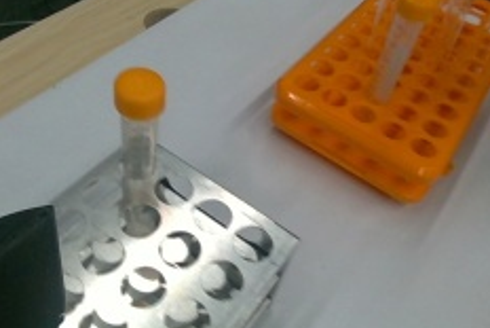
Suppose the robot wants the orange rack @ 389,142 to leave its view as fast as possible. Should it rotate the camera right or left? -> Left
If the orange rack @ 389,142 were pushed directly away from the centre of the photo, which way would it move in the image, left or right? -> Right
